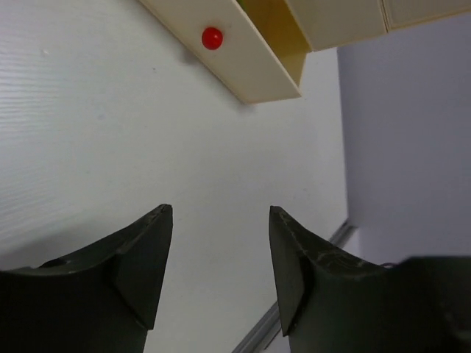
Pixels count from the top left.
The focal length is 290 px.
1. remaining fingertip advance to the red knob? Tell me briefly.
17.0 cm along the approach axis.
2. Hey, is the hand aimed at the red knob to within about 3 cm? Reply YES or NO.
YES
